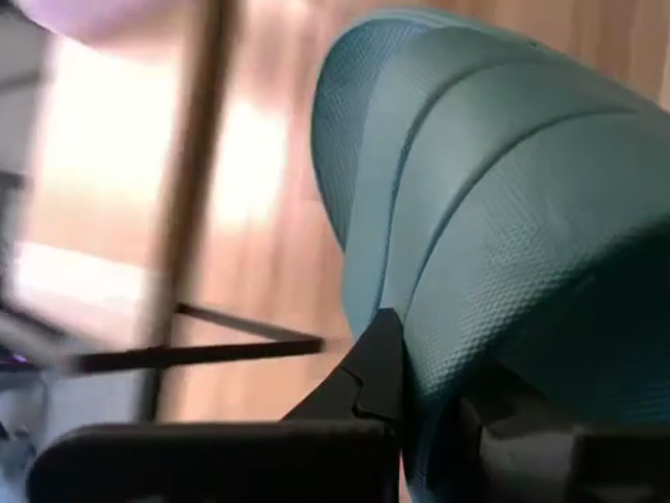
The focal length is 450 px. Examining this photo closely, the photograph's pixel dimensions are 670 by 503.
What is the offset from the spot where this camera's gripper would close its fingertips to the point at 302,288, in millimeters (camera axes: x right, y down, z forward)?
(-46, 11, 274)

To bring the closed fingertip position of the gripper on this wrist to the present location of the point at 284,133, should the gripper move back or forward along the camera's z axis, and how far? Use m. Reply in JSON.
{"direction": "forward", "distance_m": 0.314}

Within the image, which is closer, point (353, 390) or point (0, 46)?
point (353, 390)

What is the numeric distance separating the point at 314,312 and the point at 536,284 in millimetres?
309

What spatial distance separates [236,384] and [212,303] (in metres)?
0.08

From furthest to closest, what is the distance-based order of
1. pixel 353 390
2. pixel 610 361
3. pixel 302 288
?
pixel 302 288
pixel 610 361
pixel 353 390

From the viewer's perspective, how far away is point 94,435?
0.04 m

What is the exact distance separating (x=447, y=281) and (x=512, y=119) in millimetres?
35

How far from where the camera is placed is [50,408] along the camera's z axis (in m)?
2.53

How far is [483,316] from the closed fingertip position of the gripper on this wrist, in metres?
0.04

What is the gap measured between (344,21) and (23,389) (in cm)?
312.5

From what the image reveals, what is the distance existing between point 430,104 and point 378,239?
0.04m

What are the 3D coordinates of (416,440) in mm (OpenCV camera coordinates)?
(14, 32, 76)

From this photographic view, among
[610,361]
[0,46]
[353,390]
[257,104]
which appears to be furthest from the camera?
[0,46]

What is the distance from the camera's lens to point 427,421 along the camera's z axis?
0.242ft

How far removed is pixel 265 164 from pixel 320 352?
186mm

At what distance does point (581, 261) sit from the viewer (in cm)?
6.5

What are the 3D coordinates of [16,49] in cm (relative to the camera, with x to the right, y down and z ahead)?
(-229.0, -145.5, 346.2)

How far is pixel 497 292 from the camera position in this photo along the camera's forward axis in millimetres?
71

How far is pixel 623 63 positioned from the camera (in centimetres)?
24.3

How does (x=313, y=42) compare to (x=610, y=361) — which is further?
(x=313, y=42)

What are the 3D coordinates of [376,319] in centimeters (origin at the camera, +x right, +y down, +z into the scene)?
(0.9, 1.5, 9.9)

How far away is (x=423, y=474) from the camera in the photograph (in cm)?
7.7

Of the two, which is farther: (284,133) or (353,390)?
(284,133)

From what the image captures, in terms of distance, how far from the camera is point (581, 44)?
10.21 inches

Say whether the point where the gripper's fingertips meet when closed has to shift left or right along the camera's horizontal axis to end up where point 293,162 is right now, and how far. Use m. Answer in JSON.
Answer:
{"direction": "left", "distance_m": 0.056}

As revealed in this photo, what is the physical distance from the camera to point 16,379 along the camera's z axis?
2733 mm
